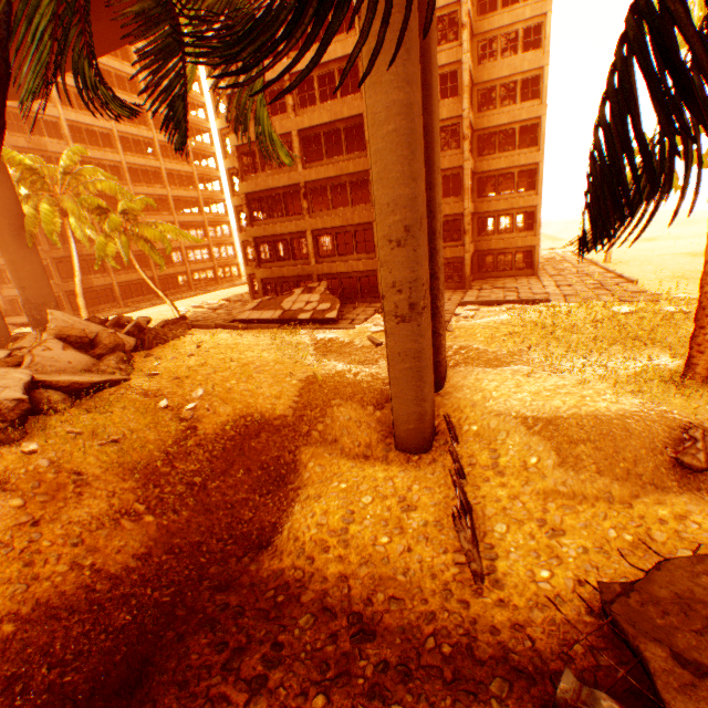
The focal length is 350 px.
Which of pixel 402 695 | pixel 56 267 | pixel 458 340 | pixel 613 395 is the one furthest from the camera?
pixel 56 267

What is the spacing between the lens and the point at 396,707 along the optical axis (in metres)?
5.21

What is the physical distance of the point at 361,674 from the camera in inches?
224

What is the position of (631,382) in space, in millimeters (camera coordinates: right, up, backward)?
(9064, -923, -11578)

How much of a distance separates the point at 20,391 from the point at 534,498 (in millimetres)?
13260

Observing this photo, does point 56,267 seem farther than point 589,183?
Yes

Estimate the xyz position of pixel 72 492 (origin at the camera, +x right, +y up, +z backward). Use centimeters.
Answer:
(-625, -308, -786)

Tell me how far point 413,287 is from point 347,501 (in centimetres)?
600

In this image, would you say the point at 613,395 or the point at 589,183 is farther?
the point at 613,395

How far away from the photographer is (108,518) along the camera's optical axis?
306 inches

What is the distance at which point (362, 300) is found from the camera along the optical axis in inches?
981

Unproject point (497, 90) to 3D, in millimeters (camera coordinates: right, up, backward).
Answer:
(10604, 19530, -26203)

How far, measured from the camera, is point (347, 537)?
8.45 meters

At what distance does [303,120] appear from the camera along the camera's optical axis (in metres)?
22.1

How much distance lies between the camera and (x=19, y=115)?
31531mm

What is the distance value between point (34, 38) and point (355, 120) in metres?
22.5

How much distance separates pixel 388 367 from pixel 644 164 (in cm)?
870

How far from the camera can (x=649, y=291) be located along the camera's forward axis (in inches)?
774

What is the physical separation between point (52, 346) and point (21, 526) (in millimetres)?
8050

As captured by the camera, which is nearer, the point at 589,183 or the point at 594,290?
the point at 589,183

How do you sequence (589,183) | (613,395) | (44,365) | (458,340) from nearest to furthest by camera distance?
1. (589,183)
2. (613,395)
3. (44,365)
4. (458,340)

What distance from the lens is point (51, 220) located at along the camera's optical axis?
795 inches

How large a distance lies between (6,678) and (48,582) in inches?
56.7
